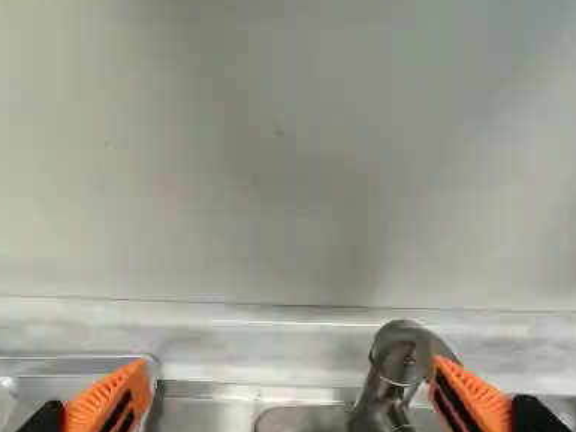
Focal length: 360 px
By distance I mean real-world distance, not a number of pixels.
> What's the length of the vector from the point at 552,0 to the point at 130,286?
42.1 centimeters
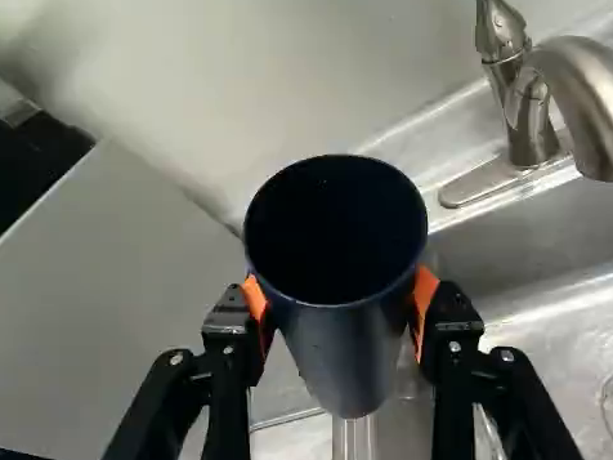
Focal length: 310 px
> What's the length of the vector from the sink seen at 546,331 to the faucet seen at 611,105?
41.0 centimeters
